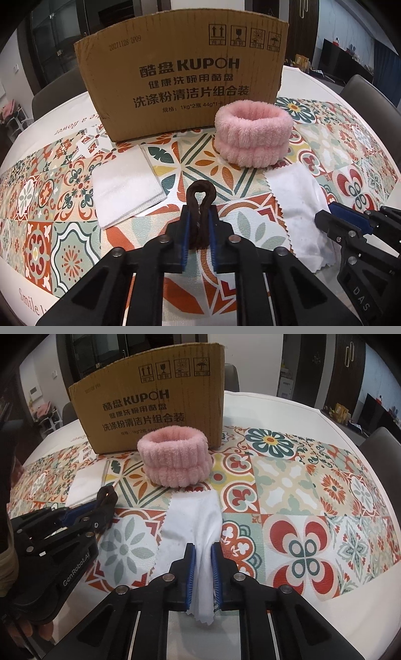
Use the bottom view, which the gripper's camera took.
The estimated depth of the white cloth at [195, 520] from the camera is 15 cm.
Of the table at [300, 510] and the spot at pixel [296, 546], the more distant from the viewpoint is the table at [300, 510].
The distance from the camera to the spot at pixel [238, 499] exceeds that to the spot at pixel [92, 524] by 5 cm.
The estimated depth of the spot at pixel [114, 563] from the camera is 13 cm.
As far as I can tell, the spot at pixel [312, 413] is 36 cm from the camera.
From where the picture was taken, the spot at pixel [186, 554] is about 11 cm away.
The depth of the spot at pixel [319, 578] is 11 cm.
The 3D distance between the spot at pixel [238, 499] and the spot at pixel [296, 546] comes to 8 cm.
